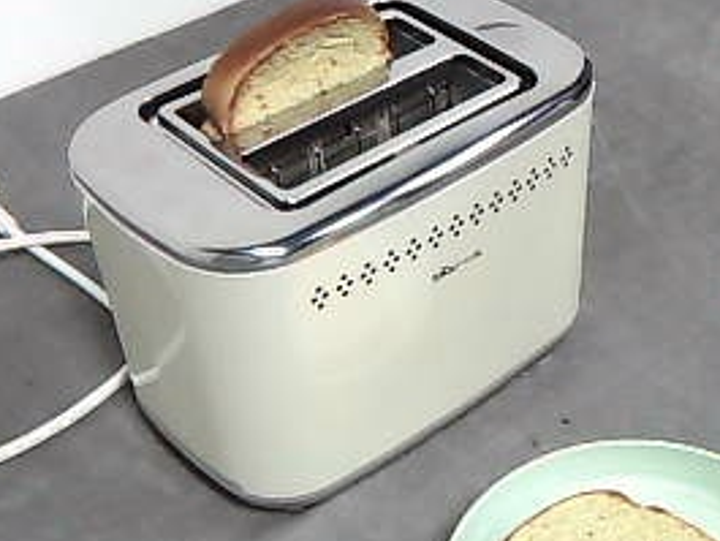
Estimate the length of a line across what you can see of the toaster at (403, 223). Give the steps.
Actual size ≈ 25.4 cm
Edges: (121, 335), (588, 150)
Apparent size = √((588 − 121)² + (335 − 150)²) = 502 px
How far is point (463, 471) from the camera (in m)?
0.668
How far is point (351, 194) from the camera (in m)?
0.540
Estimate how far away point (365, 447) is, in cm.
63.3
